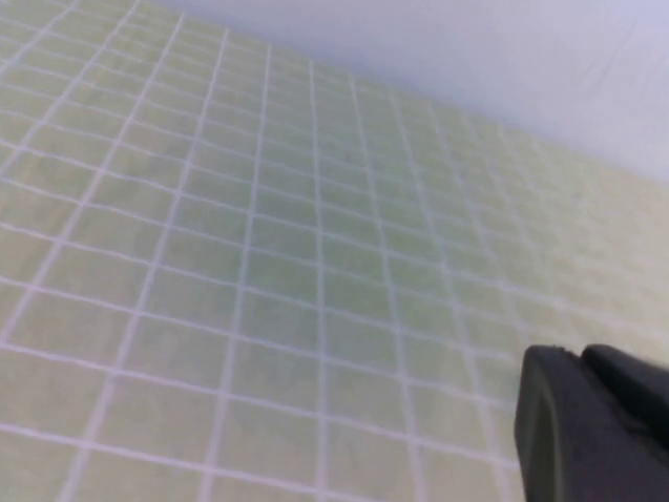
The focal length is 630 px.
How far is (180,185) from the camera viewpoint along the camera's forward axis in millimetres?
442

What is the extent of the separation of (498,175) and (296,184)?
0.894ft

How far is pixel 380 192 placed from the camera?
544mm

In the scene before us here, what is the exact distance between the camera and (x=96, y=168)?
1.387 feet

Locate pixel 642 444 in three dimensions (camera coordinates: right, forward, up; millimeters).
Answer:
(38, 79, -24)

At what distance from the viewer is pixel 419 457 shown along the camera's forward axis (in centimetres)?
30.4

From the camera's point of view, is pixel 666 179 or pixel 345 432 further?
pixel 666 179

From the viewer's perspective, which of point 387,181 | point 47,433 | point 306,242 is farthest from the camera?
point 387,181

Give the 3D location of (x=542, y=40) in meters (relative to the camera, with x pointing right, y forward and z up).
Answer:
(0.237, 0.733, 0.240)

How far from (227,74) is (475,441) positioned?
18.28 inches

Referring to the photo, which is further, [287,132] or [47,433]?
[287,132]

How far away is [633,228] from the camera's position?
2.267 feet

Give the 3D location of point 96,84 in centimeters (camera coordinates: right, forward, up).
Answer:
(-19.6, 52.7, 13.7)

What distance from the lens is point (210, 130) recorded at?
530mm

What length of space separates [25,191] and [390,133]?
1.283ft

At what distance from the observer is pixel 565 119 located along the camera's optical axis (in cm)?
78.6

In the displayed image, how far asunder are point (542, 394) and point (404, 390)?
0.251 metres

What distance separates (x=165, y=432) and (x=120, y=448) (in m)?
0.019

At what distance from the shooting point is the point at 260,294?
369 mm

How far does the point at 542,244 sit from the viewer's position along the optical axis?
573 millimetres

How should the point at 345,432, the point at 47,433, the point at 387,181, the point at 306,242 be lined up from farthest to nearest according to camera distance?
1. the point at 387,181
2. the point at 306,242
3. the point at 345,432
4. the point at 47,433

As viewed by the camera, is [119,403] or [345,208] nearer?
[119,403]

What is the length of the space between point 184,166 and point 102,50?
20.1 centimetres
